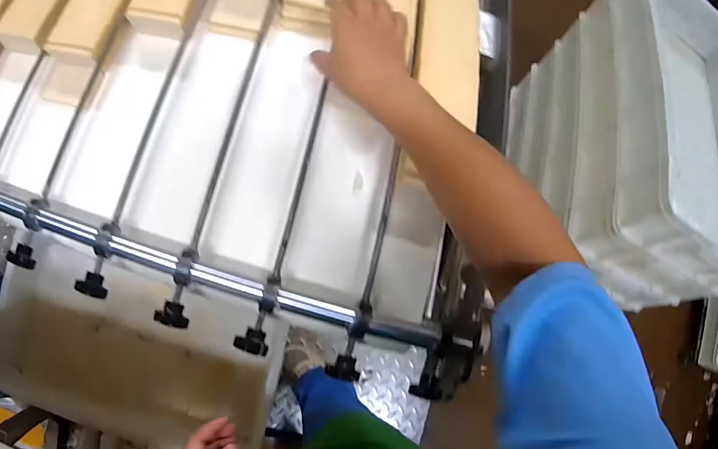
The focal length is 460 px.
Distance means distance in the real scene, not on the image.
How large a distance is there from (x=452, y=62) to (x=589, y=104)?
1.756ft

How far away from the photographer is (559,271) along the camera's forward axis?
0.997 feet

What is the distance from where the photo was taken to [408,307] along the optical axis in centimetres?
49.5

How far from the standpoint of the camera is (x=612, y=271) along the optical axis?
0.841m

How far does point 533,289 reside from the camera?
0.974 feet

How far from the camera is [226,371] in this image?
101.2 centimetres

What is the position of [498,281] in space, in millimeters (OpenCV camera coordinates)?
(113, 45, 351)

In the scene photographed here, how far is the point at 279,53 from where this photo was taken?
51.9cm

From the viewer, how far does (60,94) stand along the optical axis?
46.9cm

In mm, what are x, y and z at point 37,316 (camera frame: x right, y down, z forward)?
(-757, 238, 878)

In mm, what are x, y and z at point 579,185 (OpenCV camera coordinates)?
(446, -70, 832)

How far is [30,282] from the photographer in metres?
0.905

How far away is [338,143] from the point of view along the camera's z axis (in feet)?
1.721

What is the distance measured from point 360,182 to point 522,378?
0.308m

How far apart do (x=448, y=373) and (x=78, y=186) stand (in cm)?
47.3
